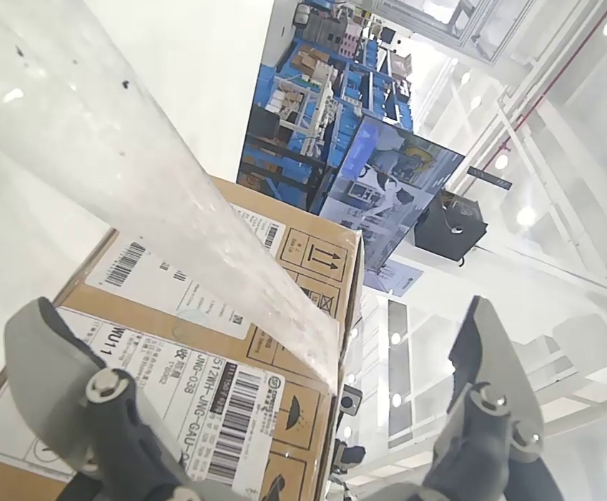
In this image, the depth of point x=371, y=378 is roughly 17 ft.
Of point x=395, y=195 and point x=549, y=305, the one nearer the lens is point x=395, y=195.
From the viewpoint of this photo, point x=406, y=69 is 19 ft away.
The direct distance between point x=395, y=195 and point x=225, y=408 works out to 9 ft.
Measured from the camera, point x=407, y=173 sits behind point x=225, y=408 by 8 ft.
As the crow flies, point x=371, y=378 to point x=406, y=69 is 16 ft.
